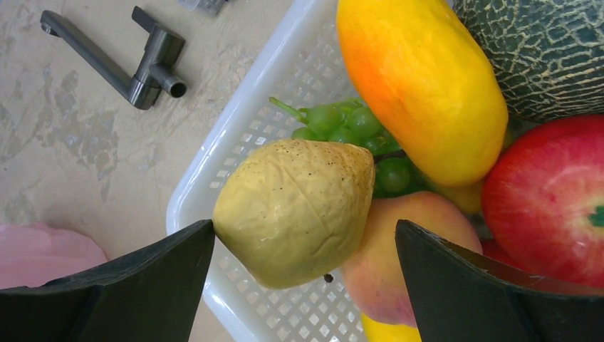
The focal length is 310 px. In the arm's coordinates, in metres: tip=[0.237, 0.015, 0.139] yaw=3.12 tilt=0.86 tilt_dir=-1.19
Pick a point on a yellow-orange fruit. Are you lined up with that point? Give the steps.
Yellow-orange fruit: at (420, 85)
Spot straight below the gripper: (303, 230)
Error right in the picture ≈ 0.053 m
Error up in the picture ≈ 0.063 m
Picture right, in the arm's axes = (cos(yaw), sin(yaw)) = (cos(3.12), sin(3.12)) = (-1.000, 0.022)
Picture up, in the arm's axes = (-sin(yaw), cos(yaw)) = (-0.022, -1.000)
Move = error right * picture right + error up * picture up = 0.053 * (-1.000, 0.022) + 0.063 * (-0.022, -1.000) = (-0.054, -0.062) m
Target = tip + move = (0.237, 0.015) + (-0.054, -0.062) = (0.183, -0.047) m
Distance to move = sqrt((-0.054)^2 + (-0.062)^2) = 0.082 m
Lined up (within 0.02 m)? 0.082 >= 0.02, so no
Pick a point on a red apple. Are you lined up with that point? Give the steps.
Red apple: at (552, 199)
Spot straight below the gripper: (303, 230)
Error right in the picture ≈ 0.101 m
Error up in the picture ≈ 0.017 m
Picture right, in the arm's axes = (cos(yaw), sin(yaw)) = (cos(3.12), sin(3.12)) = (-1.000, 0.022)
Picture up, in the arm's axes = (-sin(yaw), cos(yaw)) = (-0.022, -1.000)
Move = error right * picture right + error up * picture up = 0.101 * (-1.000, 0.022) + 0.017 * (-0.022, -1.000) = (-0.101, -0.015) m
Target = tip + move = (0.237, 0.015) + (-0.101, -0.015) = (0.136, 0.000) m
Distance to move = sqrt((-0.101)^2 + (-0.015)^2) = 0.102 m
Lined up (within 0.02 m)? 0.102 >= 0.02, so no
